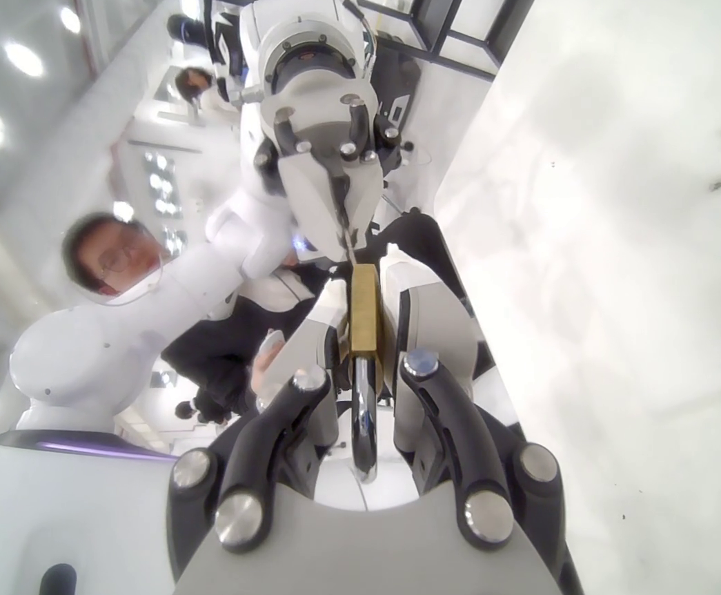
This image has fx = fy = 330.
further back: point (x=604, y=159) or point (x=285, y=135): point (x=604, y=159)
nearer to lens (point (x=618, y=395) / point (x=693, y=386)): point (x=693, y=386)
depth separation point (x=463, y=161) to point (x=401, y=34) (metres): 0.731
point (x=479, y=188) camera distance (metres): 0.420
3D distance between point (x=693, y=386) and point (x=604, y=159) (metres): 0.183
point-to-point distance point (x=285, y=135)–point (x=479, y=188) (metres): 0.318
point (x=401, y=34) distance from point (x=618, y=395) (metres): 1.424
